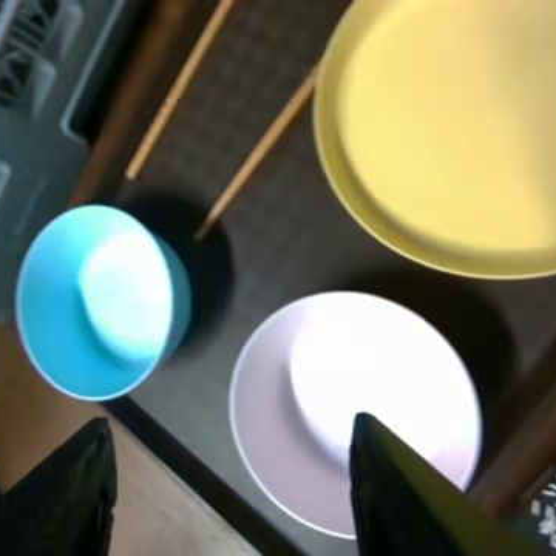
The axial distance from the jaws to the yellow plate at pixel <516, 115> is 20cm.
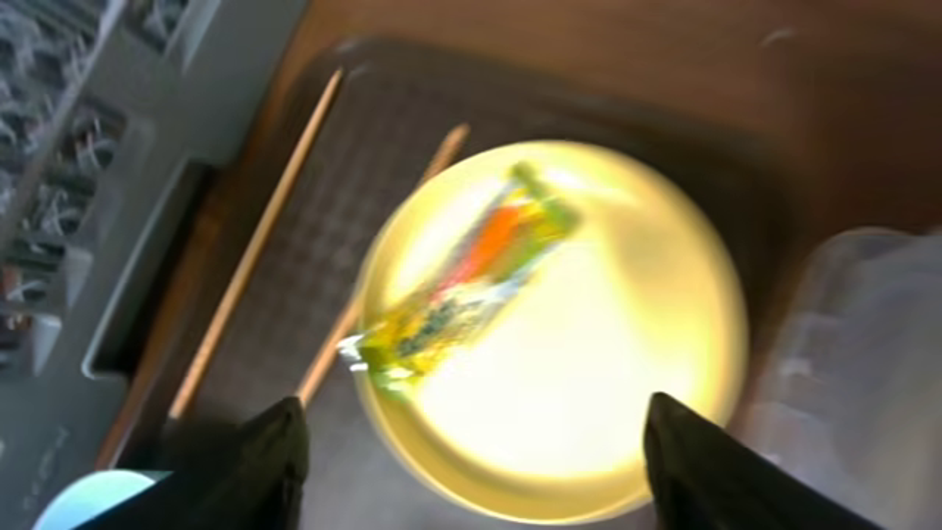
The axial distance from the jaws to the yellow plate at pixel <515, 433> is 11cm.
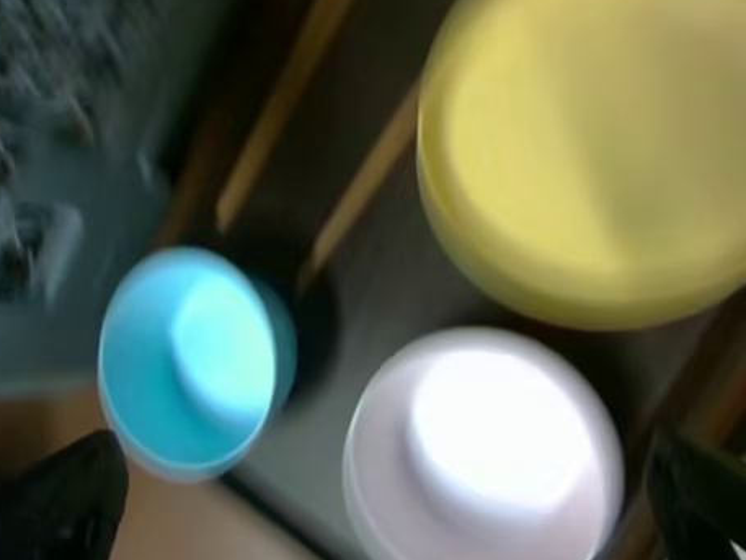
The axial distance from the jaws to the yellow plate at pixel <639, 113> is 20cm.
